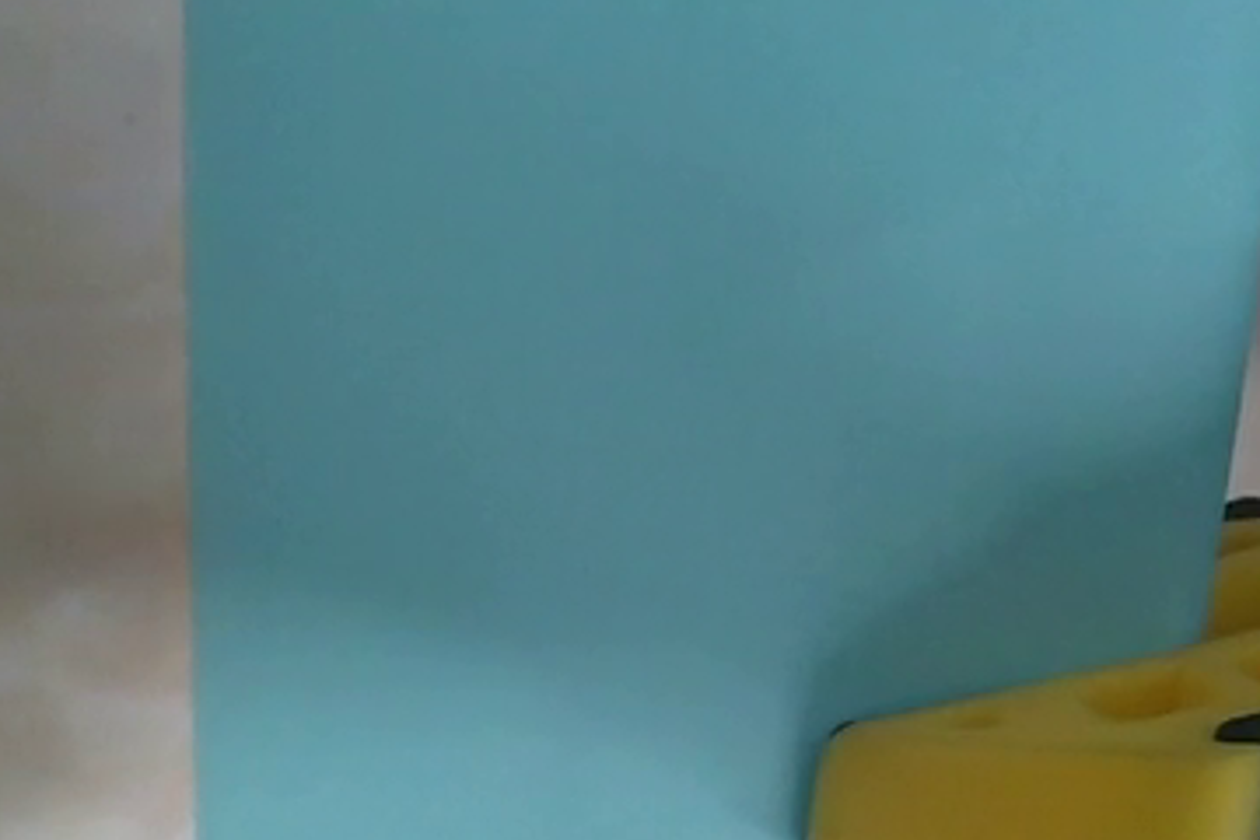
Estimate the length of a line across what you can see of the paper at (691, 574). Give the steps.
True span ≈ 9.3 cm
Endpoints: (197, 574), (1205, 574)
Apparent span = 1205 - 197 = 1008 px
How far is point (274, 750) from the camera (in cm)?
12.2
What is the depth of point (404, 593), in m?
0.121
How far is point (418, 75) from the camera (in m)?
0.113
